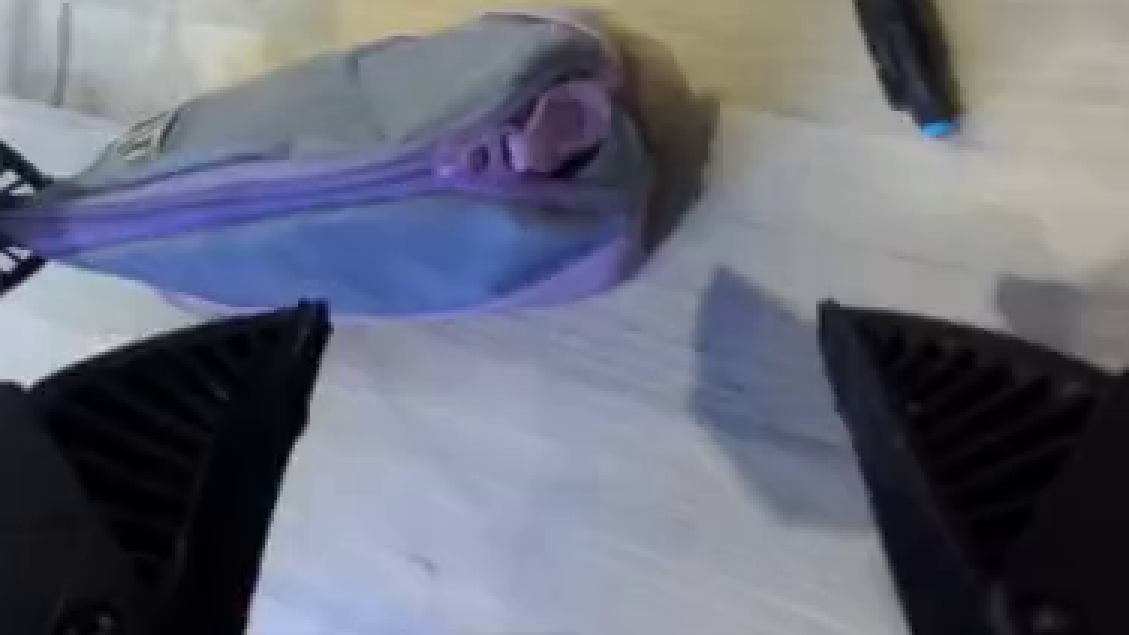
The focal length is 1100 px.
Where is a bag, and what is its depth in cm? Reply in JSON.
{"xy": [407, 182], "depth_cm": 26.3}
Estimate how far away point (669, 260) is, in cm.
32.5
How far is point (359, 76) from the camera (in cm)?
30.1
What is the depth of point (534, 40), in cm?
28.0
